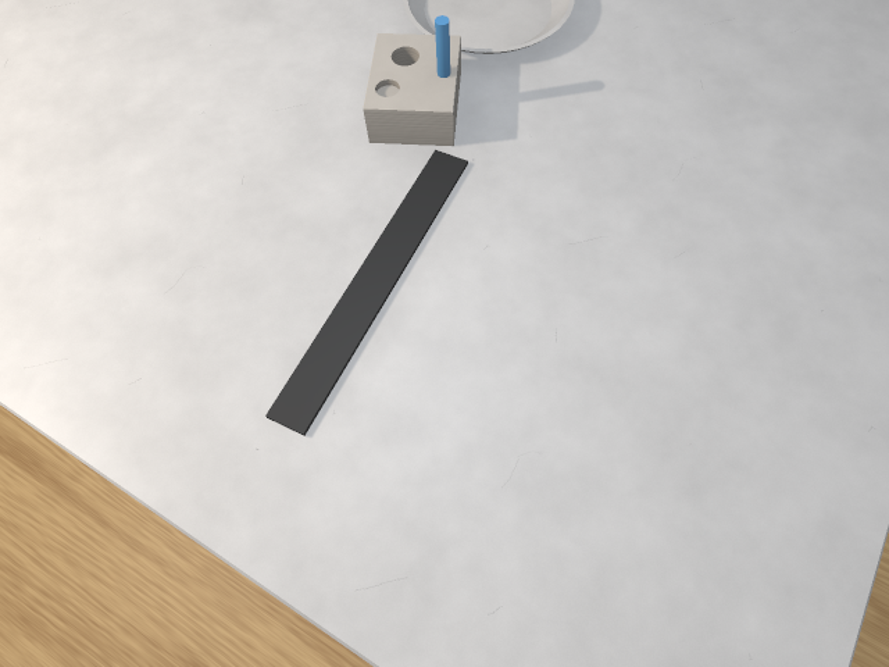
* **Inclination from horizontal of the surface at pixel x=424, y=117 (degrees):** 88°
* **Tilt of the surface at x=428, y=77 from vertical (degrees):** 90°
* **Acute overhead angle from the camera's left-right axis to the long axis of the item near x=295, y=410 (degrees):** 64°
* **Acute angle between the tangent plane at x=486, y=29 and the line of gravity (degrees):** 90°
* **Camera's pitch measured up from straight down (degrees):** 27°
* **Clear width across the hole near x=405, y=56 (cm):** 2.6 cm
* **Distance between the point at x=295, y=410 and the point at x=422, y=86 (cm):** 30.8 cm
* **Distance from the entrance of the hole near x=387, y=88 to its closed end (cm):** 0.7 cm
